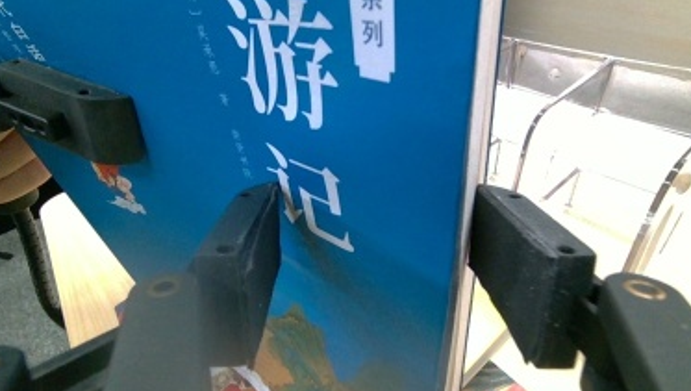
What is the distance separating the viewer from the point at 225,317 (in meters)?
0.07

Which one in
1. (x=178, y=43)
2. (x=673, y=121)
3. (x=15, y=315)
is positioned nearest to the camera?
(x=178, y=43)

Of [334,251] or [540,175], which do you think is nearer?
[334,251]

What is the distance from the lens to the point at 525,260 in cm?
7.6

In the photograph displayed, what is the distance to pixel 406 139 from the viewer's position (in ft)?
0.25

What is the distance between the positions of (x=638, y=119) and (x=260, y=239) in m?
0.34

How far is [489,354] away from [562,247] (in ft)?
0.55

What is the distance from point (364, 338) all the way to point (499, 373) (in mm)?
136

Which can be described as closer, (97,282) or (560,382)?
(560,382)

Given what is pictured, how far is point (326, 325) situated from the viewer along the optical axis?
0.441 feet

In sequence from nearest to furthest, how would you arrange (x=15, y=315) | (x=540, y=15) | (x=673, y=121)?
(x=673, y=121) < (x=15, y=315) < (x=540, y=15)

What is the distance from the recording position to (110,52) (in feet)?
0.39

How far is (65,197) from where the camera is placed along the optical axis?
504mm

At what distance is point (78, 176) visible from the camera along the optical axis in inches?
7.33

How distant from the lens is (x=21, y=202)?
192 mm

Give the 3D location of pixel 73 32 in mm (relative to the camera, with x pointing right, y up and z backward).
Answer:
(-85, 51, -123)

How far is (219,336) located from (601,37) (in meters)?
1.77

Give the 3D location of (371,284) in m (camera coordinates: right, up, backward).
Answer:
(0.006, -0.021, -0.096)

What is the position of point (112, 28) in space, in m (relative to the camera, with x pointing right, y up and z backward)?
(-0.066, 0.047, -0.111)

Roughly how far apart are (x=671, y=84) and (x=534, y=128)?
124 millimetres

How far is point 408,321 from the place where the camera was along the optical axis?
3.76 inches

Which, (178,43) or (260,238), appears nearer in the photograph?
(260,238)

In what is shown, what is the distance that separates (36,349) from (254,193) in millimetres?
1487
